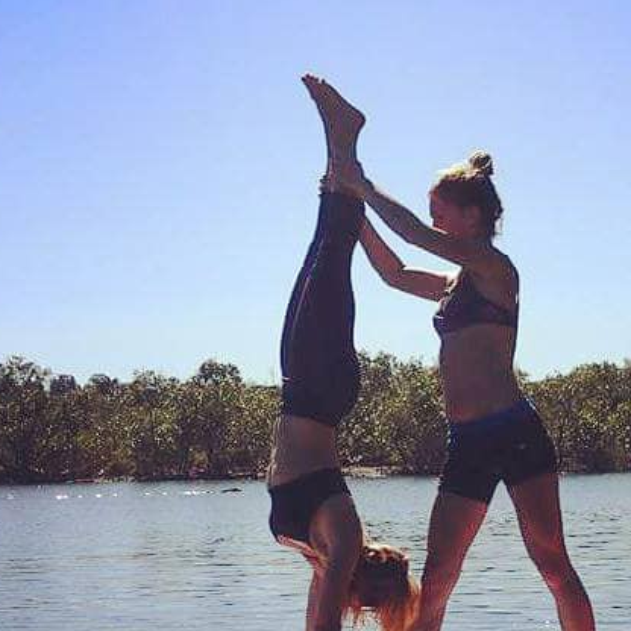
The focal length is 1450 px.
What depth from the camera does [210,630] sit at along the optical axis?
13.5 metres

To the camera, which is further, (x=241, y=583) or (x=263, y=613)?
(x=241, y=583)

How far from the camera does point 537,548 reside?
7.09m

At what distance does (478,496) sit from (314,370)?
1020 mm

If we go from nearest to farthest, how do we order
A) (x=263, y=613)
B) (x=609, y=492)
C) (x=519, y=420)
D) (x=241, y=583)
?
1. (x=519, y=420)
2. (x=263, y=613)
3. (x=241, y=583)
4. (x=609, y=492)

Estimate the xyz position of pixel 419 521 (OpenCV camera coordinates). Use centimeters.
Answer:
(335, 662, 4631)

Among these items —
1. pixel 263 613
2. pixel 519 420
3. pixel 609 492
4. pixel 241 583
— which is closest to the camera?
pixel 519 420

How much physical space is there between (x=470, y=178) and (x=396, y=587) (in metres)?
2.08

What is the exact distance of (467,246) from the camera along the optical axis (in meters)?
6.95

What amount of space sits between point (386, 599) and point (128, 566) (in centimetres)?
1849

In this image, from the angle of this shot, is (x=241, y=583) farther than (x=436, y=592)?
Yes

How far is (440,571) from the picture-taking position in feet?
23.4

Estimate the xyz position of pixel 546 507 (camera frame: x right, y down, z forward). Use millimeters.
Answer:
(1130, 937, 6998)

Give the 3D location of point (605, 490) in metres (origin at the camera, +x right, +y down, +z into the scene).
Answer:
(14.69, 8.85, 72.33)

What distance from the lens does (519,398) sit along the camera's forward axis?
709 cm

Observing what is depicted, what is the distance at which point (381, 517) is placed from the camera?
50156 mm

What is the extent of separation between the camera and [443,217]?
7.18 meters

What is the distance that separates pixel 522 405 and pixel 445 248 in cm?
89

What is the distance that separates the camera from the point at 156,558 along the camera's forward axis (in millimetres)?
27566

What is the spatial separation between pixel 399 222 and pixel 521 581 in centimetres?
1235

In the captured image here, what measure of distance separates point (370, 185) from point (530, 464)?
1568 mm

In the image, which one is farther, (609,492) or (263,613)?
(609,492)

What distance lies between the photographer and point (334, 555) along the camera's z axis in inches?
276
